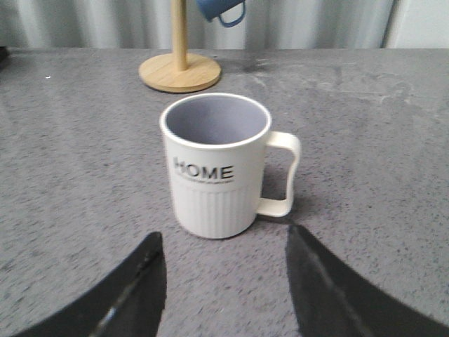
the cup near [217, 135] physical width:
10.2 centimeters
